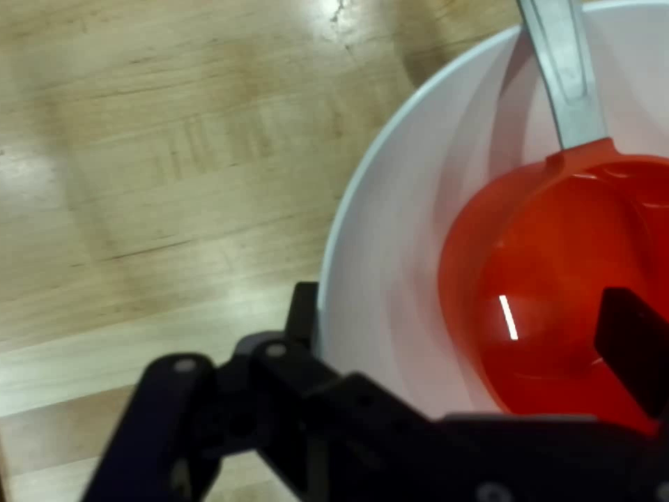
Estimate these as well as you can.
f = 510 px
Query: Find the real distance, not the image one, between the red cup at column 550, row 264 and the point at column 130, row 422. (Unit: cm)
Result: 15.9
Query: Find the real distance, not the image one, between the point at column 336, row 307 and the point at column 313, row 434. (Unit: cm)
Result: 5.8
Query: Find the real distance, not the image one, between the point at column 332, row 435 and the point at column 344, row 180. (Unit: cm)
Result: 14.1
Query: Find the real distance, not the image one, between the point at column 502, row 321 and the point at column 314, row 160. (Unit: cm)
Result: 10.2
